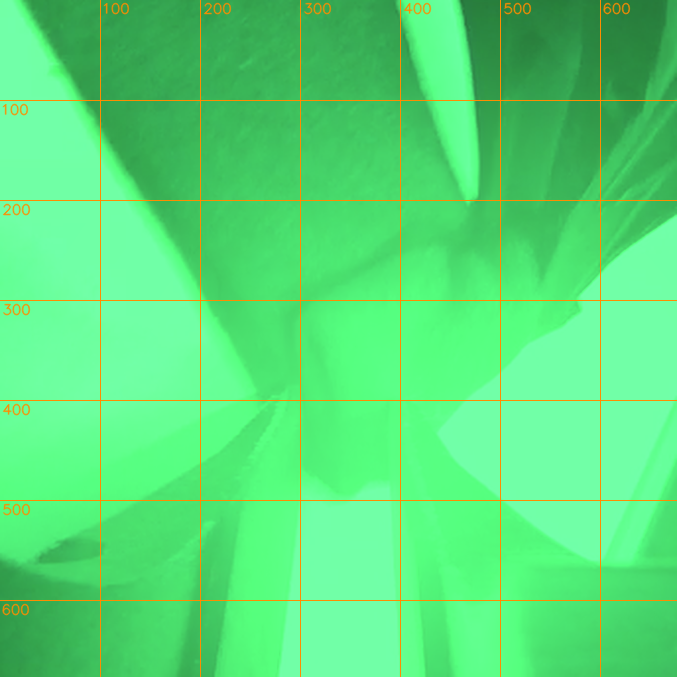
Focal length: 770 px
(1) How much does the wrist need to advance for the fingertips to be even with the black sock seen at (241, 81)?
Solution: Roughly 4.7 cm
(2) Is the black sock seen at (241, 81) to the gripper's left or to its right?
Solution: Left
